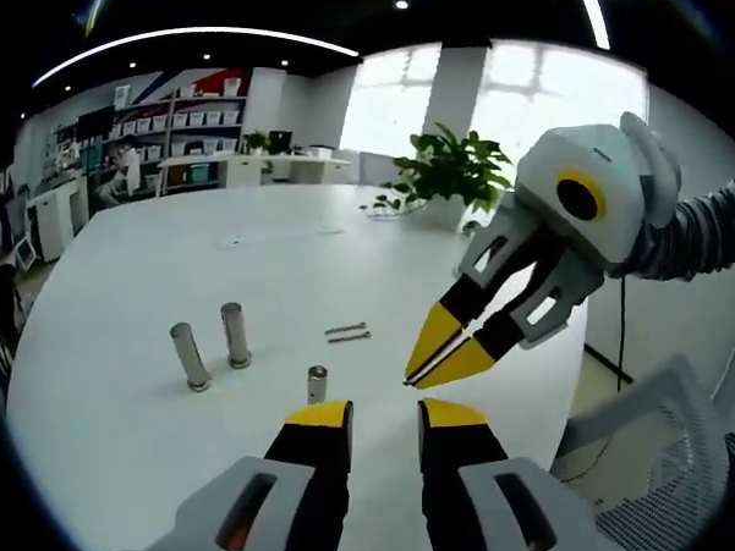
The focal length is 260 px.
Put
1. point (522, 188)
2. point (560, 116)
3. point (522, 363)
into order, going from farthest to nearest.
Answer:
point (560, 116), point (522, 363), point (522, 188)

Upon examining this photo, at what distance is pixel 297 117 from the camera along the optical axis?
4814mm

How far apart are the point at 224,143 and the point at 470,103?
13.686 feet

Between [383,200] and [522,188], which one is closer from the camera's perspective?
[522,188]

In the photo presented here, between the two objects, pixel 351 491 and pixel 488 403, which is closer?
pixel 351 491

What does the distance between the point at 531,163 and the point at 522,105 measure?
2852mm

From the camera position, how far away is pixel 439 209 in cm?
81.9

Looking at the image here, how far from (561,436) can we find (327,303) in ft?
1.15

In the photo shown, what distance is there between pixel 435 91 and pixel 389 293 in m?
3.17

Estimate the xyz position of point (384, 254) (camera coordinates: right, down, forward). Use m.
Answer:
(0.036, -0.043, 0.537)

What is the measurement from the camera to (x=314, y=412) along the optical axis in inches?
3.58

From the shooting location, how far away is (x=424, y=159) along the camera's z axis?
2.751ft

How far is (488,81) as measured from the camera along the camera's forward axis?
79.95 inches

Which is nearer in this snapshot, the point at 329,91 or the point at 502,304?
the point at 502,304

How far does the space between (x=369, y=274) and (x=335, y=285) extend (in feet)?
0.25

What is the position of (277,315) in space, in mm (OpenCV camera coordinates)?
(-112, 49, 303)

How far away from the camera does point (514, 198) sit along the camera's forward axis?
5.42 inches

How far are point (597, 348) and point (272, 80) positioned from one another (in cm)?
675.2

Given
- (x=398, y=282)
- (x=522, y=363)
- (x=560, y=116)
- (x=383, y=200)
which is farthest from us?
(x=560, y=116)

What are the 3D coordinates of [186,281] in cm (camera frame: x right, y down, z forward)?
(-27.3, 0.6, 32.1)

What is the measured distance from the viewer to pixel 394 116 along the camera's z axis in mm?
3257

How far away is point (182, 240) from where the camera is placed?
1.437 ft

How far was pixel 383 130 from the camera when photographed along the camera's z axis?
136.26 inches
